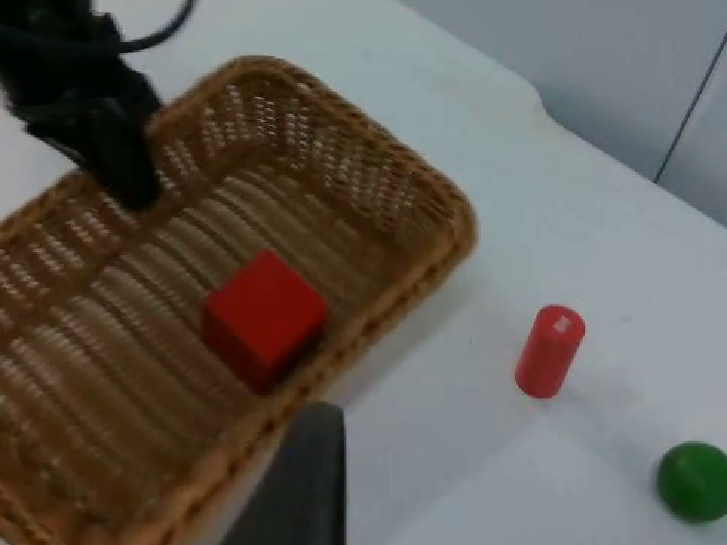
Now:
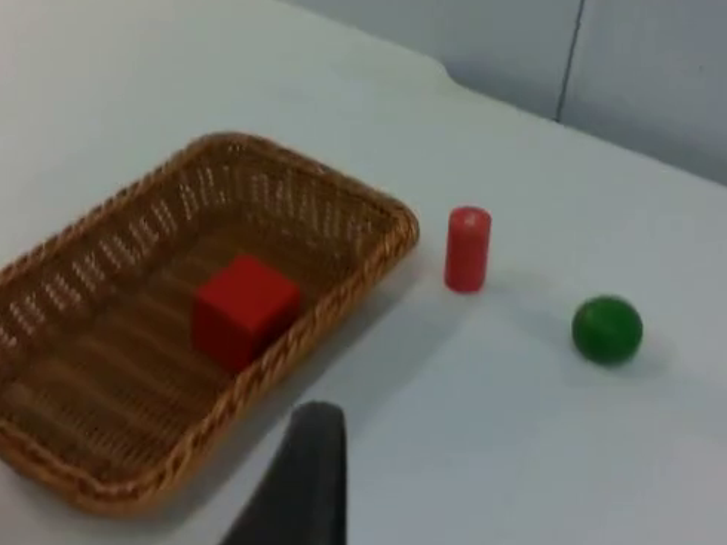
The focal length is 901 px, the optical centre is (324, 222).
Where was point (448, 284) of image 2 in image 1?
[518, 381]
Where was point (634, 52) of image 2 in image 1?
out of view
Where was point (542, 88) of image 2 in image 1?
[647, 142]
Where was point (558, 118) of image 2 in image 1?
[658, 177]
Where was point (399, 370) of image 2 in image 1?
[454, 488]
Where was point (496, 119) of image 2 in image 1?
[590, 173]
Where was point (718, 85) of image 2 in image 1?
out of view
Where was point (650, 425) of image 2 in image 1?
out of view
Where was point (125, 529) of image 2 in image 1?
out of view
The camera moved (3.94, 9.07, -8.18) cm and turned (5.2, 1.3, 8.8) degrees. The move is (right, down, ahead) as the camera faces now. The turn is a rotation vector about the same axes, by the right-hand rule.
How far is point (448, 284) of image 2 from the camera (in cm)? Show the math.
Same point in image 1: (518, 381)
Lens distortion: small
Corrected for the turn = (518, 381) rotated by (-5.2, -1.3, -8.8) degrees = (529, 435)
Shift in y = 435 - 284 = 151 px
Pixels from centre = 435 - 222 = 213 px
Depth = (focal length * move down - pixels from centre * move ahead) / shift = (901 * 9.07 - 213 * (-8.18)) / 151 = (8172.07 - (-1742.34)) / 151 = 9914.41 / 151 = 65.7 cm
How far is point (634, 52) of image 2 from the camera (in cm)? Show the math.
Same point in image 1: out of view, so can't triangulate
Depth by eye: about 78.1 cm
